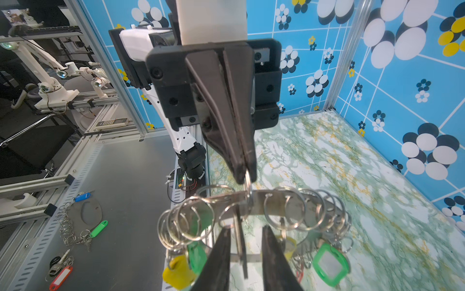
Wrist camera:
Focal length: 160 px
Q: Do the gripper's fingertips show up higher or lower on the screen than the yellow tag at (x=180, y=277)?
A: higher
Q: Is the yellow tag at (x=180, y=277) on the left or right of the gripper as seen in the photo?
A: left
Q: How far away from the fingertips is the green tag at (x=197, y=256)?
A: 2.8 centimetres
